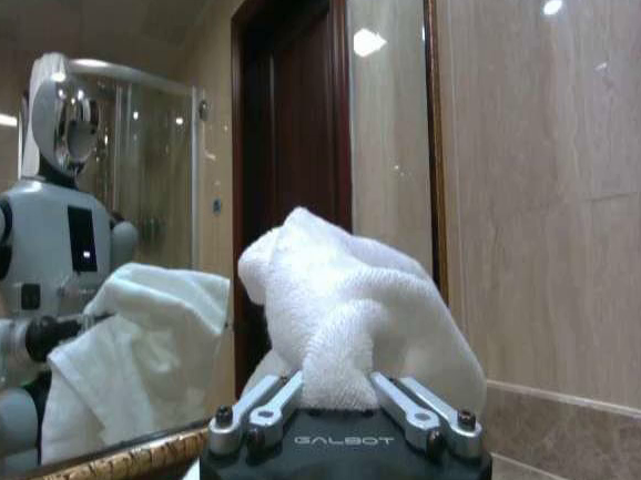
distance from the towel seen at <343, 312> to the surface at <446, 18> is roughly 0.927 meters
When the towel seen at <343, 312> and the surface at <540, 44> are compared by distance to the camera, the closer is the towel seen at <343, 312>.
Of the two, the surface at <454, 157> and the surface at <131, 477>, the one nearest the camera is the surface at <131, 477>.
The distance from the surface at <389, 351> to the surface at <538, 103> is 0.748 meters.
